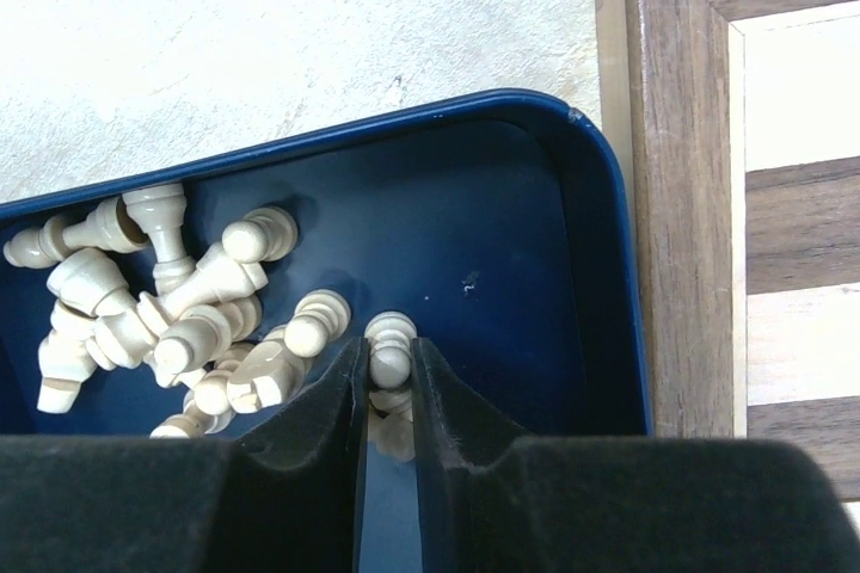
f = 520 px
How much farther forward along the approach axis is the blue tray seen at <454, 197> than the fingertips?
About 0.032 m.
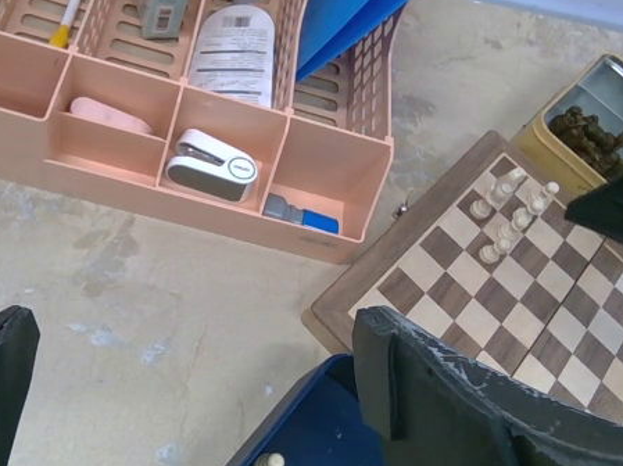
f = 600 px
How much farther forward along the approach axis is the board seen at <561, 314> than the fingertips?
About 0.191 m.
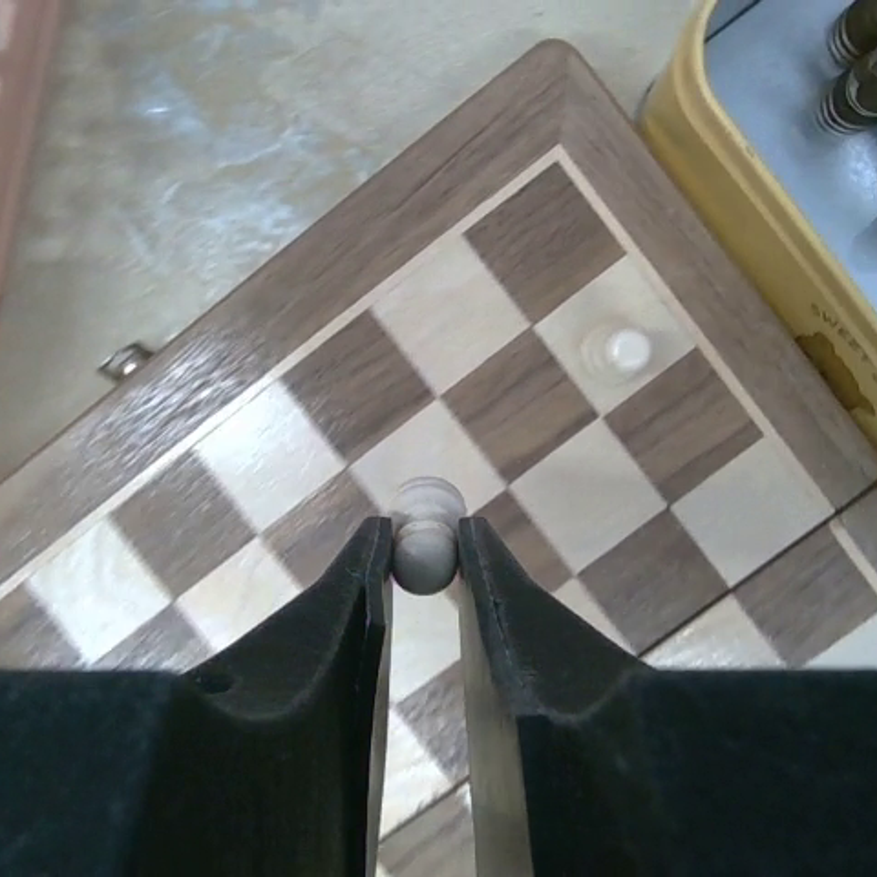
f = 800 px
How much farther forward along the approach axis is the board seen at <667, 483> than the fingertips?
About 0.042 m.
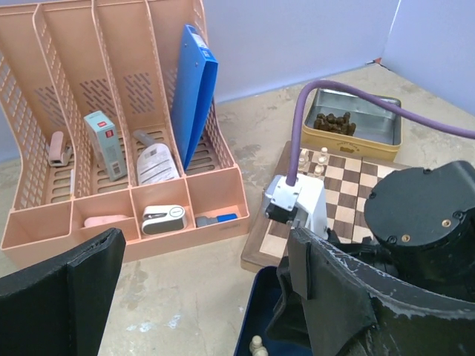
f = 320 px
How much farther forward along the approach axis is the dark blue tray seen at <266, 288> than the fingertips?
About 0.102 m.
